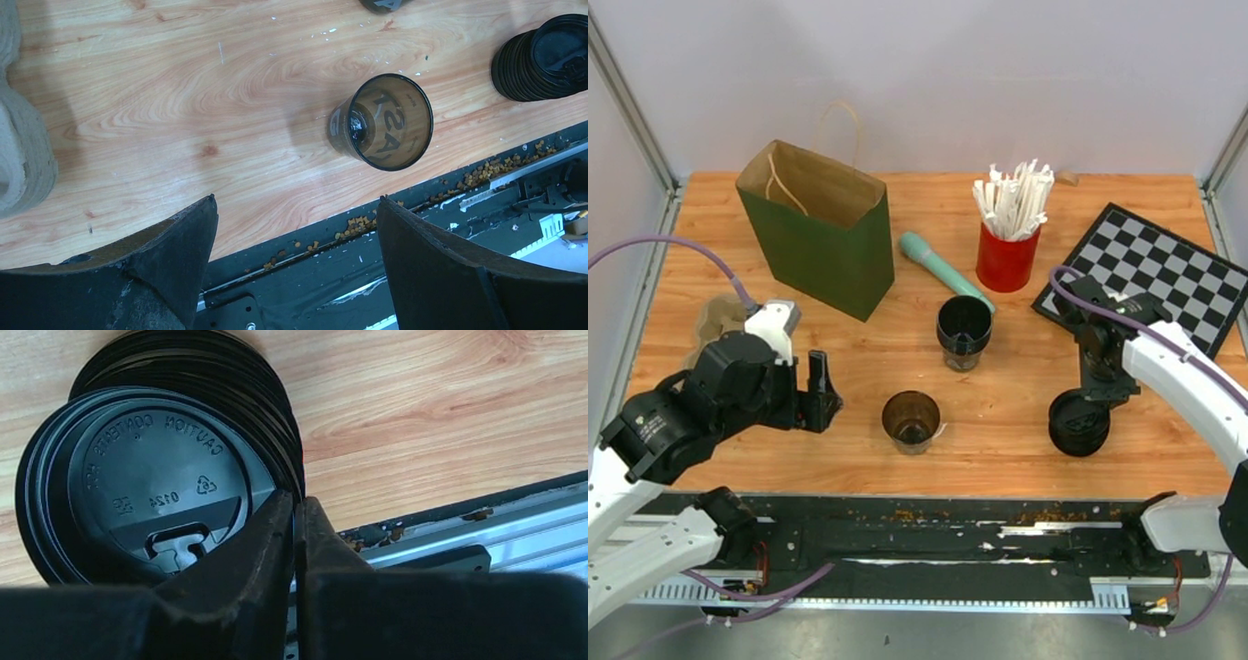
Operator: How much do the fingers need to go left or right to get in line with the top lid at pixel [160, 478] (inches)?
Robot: For the top lid at pixel [160, 478]: 1.7 inches left.
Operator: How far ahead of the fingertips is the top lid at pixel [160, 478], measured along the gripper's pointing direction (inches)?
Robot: 0.5 inches more.
